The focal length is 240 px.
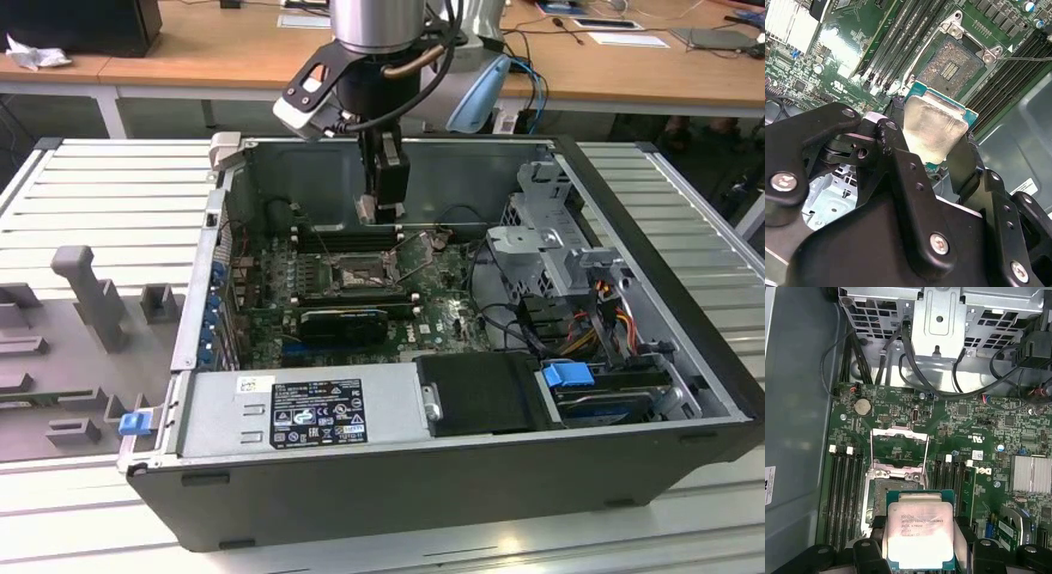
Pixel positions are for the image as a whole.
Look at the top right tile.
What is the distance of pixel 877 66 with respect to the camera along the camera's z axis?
256 millimetres

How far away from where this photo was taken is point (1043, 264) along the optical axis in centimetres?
9.0

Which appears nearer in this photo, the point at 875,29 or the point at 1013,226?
the point at 1013,226

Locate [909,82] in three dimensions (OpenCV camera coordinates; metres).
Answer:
(0.001, -0.068, 0.265)

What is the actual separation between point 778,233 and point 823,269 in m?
0.017

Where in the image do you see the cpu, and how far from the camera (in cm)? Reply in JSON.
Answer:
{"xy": [930, 129], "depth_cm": 14.7}

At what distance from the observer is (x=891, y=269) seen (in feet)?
0.189

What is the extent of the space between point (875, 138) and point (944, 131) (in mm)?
53

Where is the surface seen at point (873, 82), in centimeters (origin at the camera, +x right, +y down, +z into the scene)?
(-3.9, -6.7, 26.3)

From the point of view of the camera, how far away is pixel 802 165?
0.069 meters

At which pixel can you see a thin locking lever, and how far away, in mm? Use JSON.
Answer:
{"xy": [1026, 58], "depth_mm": 244}

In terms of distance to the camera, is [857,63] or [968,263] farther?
[857,63]

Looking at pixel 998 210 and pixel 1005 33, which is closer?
pixel 998 210

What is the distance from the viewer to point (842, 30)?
0.241 meters

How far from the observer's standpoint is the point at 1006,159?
0.252m

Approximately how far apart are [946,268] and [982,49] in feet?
0.772

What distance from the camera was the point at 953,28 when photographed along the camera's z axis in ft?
0.756

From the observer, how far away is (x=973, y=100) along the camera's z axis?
0.276 meters

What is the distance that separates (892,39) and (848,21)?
4.7 cm
